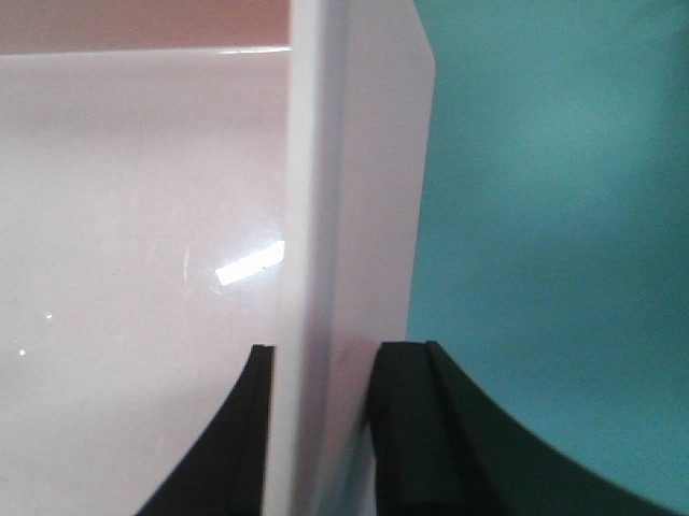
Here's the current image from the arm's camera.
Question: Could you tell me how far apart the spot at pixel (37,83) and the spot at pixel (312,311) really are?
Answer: 7.0 inches.

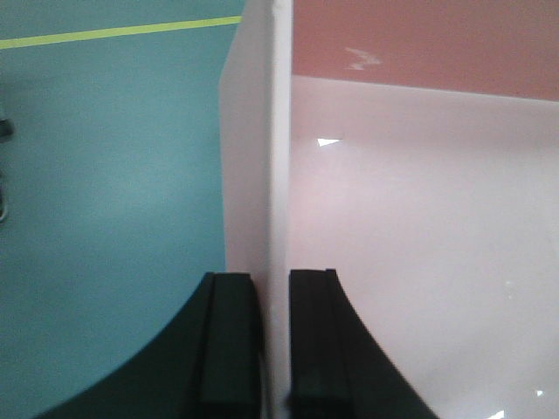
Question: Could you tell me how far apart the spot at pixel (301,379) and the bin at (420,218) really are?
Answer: 6.6 inches.

